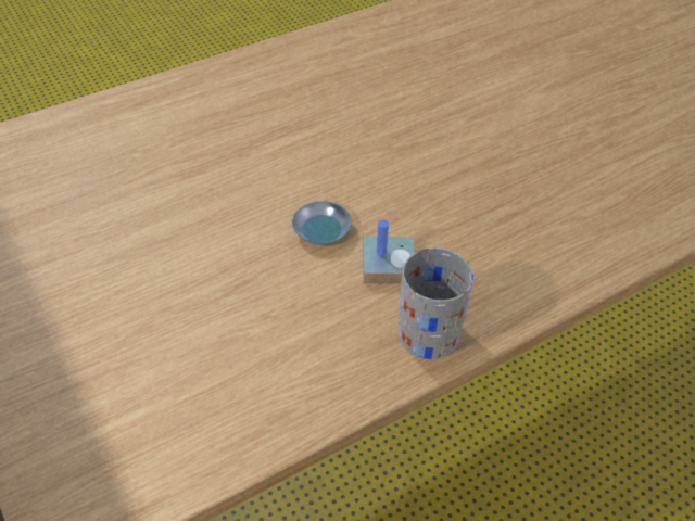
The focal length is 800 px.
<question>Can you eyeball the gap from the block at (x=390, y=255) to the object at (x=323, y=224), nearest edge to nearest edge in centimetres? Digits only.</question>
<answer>2.4</answer>
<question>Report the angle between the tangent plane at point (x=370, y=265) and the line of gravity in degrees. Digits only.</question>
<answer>90</answer>
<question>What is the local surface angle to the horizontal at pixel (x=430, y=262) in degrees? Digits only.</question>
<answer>90</answer>
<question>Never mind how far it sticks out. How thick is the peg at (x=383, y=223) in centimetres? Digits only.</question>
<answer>1.5</answer>
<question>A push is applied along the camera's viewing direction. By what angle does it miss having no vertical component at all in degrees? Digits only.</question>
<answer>48</answer>
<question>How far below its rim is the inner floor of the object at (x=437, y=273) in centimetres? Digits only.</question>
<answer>11.6</answer>
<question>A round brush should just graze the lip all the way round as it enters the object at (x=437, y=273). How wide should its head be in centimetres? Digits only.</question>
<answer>8.0</answer>
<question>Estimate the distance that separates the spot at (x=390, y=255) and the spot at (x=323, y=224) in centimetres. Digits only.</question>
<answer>12.2</answer>
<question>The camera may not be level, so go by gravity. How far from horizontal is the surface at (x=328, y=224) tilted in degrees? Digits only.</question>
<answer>0</answer>
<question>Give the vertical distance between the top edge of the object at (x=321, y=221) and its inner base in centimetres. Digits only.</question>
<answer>1.4</answer>
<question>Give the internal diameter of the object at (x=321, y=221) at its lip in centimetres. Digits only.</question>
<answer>8.1</answer>
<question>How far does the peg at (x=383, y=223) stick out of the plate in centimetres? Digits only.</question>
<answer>5.5</answer>
